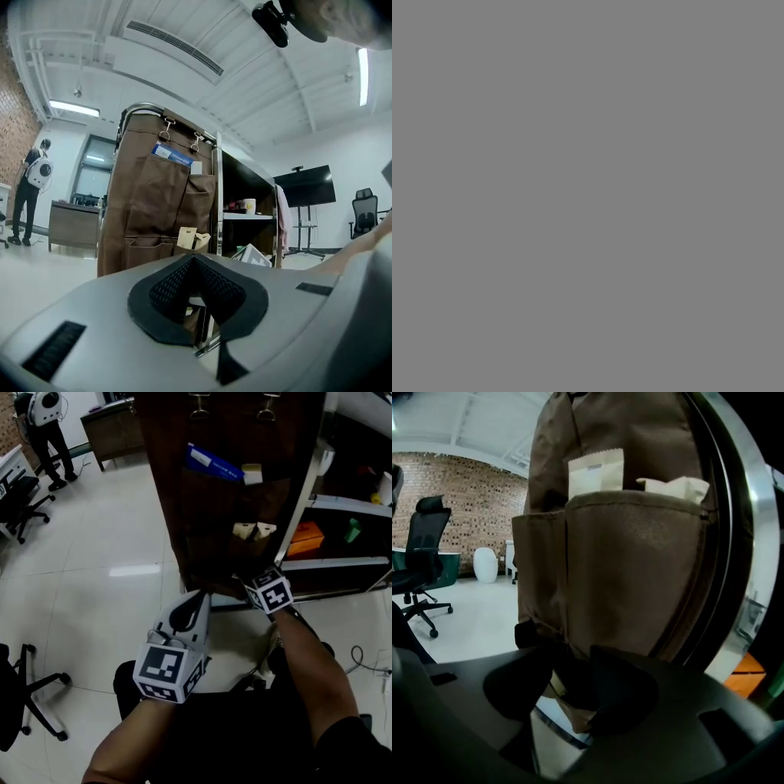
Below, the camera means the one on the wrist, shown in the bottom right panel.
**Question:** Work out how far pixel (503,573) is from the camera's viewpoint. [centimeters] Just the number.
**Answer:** 221.8

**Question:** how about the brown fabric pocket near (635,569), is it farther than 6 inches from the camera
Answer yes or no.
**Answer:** no

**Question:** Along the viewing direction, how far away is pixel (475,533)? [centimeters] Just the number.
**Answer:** 147.1

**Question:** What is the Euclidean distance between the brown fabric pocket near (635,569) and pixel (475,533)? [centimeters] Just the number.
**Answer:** 276.5

